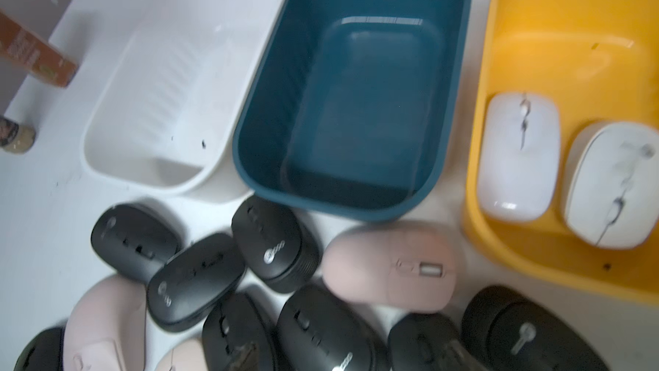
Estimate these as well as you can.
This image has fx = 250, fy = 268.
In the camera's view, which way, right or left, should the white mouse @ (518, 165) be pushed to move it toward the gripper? left
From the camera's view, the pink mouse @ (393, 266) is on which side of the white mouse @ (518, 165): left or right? left
